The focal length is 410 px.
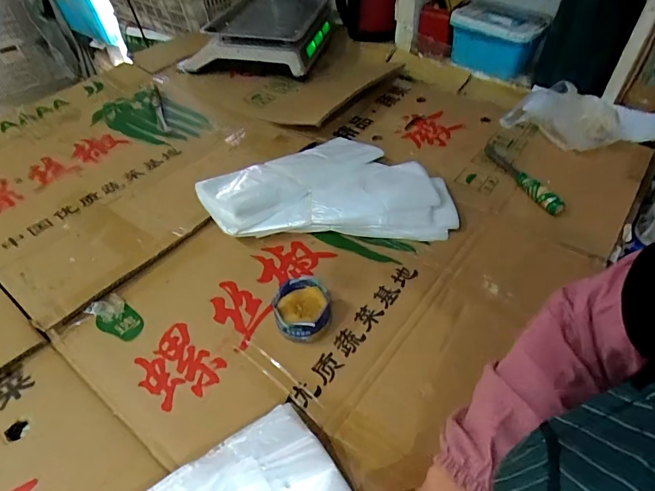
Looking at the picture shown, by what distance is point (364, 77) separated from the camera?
1.01 meters

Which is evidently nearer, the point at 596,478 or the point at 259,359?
the point at 596,478

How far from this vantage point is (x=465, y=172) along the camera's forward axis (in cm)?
74.6

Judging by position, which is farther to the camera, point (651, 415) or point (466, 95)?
point (466, 95)

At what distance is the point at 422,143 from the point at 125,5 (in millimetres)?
1158

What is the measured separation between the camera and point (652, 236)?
66.2 centimetres

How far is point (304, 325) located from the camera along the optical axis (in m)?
0.47

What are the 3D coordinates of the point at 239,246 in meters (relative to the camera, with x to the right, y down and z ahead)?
(-0.134, 0.002, 0.623)

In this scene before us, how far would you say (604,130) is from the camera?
0.75 meters

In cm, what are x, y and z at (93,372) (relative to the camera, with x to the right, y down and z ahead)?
(-28.2, 15.4, 49.6)

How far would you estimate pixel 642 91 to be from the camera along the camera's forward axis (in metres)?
0.84

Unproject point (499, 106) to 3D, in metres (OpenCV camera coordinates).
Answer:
(0.394, -0.319, 0.944)

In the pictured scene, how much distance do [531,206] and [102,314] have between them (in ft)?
2.19

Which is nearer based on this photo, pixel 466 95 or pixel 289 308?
pixel 289 308

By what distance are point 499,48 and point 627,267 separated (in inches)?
29.97

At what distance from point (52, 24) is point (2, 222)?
7.240 ft

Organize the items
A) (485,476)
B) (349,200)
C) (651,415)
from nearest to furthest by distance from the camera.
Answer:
(651,415), (485,476), (349,200)

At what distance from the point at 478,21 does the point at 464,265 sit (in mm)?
649

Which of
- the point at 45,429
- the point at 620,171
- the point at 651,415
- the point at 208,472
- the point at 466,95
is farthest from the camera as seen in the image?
the point at 466,95

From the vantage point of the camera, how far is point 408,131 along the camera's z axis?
0.84m

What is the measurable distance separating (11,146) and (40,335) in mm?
558

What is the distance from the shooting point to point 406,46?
1.09 metres

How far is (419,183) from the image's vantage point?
663mm
